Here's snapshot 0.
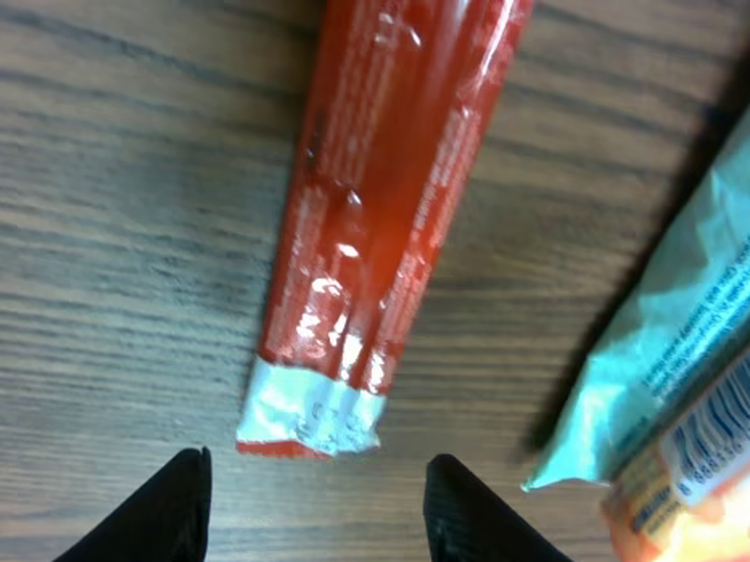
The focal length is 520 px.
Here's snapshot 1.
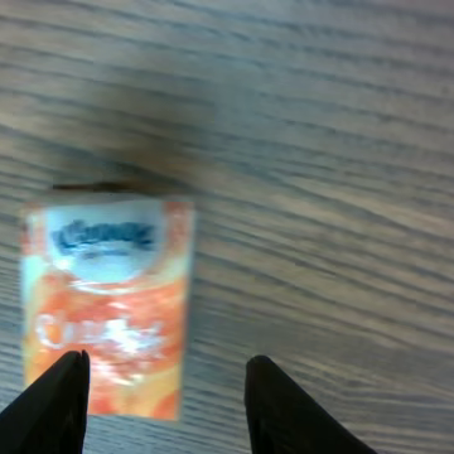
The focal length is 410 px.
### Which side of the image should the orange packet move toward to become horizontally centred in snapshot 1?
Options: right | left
right

